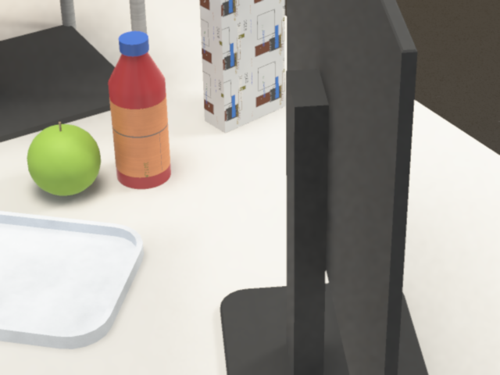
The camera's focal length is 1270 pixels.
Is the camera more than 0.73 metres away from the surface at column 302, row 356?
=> Yes.
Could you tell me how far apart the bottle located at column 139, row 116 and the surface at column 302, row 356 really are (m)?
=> 0.35 metres.
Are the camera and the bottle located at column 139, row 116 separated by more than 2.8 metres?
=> No.
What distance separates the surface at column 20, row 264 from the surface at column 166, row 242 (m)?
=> 0.14 metres.
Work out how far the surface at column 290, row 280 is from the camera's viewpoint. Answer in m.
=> 1.04 metres.
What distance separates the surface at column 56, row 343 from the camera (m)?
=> 1.12 metres.
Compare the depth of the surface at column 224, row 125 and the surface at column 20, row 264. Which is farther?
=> The surface at column 224, row 125.
